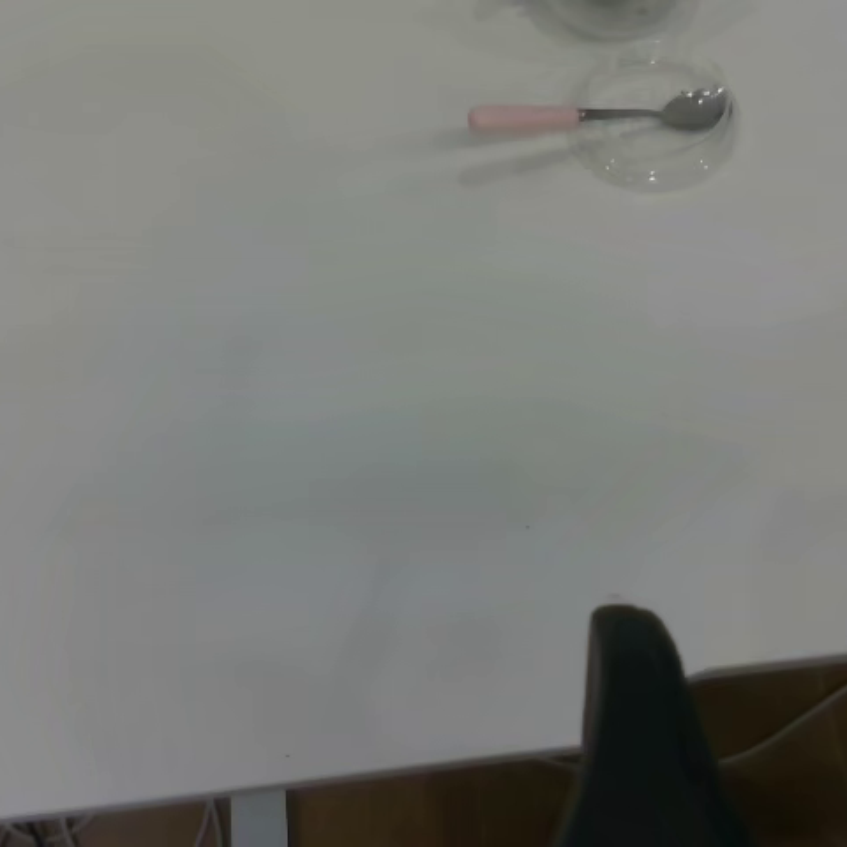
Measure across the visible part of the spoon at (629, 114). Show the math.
True size: about 13.6 cm
Opposite edges: (470, 127), (727, 107)
Apparent size = sqrt((727 - 470)^2 + (127 - 107)^2) = 258 px
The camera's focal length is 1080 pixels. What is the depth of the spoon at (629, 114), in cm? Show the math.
Distance = focal length * true size / apparent size = 1080 * 13.6 / 258 = 56.9 cm
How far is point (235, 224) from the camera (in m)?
0.565
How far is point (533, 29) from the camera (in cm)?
60.9
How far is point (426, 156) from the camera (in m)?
0.577
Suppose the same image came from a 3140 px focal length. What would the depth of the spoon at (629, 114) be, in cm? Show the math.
Distance = focal length * true size / apparent size = 3140 * 13.6 / 258 = 165.5 cm
